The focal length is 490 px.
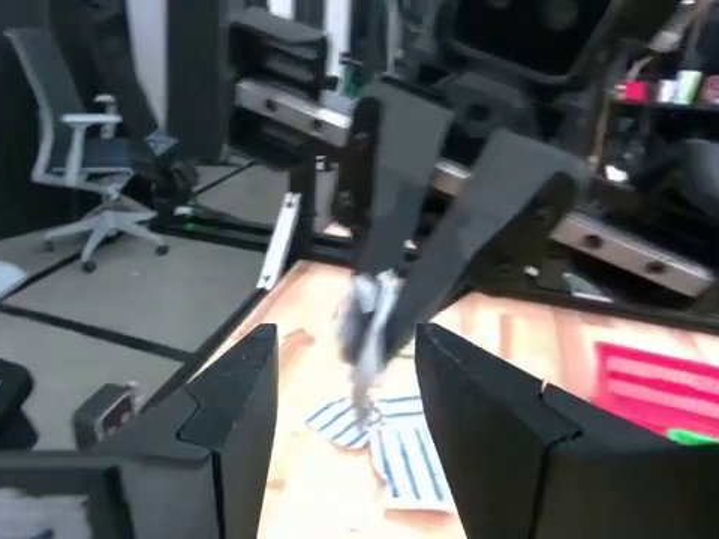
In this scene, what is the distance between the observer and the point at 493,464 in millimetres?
77

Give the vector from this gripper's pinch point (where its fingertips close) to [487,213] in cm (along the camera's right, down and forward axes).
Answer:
(3.6, -3.3, 3.2)

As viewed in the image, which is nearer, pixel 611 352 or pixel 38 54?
pixel 611 352

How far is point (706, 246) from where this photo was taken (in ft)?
0.54

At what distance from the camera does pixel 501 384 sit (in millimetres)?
80

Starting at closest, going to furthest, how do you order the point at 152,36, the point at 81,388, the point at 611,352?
the point at 611,352
the point at 81,388
the point at 152,36

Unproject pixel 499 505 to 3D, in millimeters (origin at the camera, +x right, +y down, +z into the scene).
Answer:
(21, 36, 76)

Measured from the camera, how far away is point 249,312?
615 mm

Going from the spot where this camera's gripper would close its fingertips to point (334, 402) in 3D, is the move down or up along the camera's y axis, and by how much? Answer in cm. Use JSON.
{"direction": "down", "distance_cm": 11.1}

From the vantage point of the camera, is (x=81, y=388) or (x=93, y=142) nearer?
(x=81, y=388)

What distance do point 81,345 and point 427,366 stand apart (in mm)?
2019

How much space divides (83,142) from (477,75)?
93.67 inches

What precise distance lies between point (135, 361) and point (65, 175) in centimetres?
100.1

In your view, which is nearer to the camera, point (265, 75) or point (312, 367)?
point (265, 75)

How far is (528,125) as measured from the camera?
0.16 metres

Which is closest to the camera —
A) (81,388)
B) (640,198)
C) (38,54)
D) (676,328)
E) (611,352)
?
(640,198)

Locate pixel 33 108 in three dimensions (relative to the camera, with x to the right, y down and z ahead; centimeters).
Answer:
(-166.8, -82.6, 233.5)

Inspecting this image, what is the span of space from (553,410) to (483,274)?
10.3 cm

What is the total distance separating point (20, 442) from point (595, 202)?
0.99 meters

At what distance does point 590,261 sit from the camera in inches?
7.31

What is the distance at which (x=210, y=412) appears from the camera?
66mm

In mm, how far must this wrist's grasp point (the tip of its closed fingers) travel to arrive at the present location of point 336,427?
360

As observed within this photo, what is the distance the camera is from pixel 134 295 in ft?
6.98

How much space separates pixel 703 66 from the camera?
320.4 centimetres

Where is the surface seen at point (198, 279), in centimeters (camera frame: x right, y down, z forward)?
(-78.6, 4.7, 232.2)

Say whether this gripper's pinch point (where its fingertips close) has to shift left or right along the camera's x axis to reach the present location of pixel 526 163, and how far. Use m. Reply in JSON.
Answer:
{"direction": "right", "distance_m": 0.047}

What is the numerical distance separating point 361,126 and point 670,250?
106 millimetres
